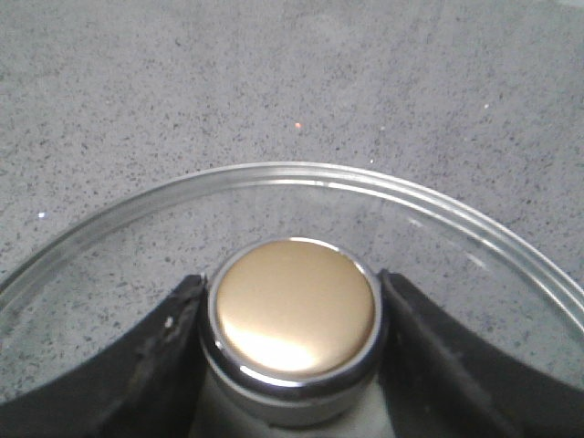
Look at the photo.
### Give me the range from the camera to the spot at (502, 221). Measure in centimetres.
about 23.4 centimetres

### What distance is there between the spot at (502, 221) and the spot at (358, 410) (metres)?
about 0.168 metres

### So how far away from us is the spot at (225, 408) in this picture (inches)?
about 3.9 inches

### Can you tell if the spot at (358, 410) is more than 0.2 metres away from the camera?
no

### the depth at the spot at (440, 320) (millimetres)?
about 89 millimetres

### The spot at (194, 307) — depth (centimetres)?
about 9.7 centimetres

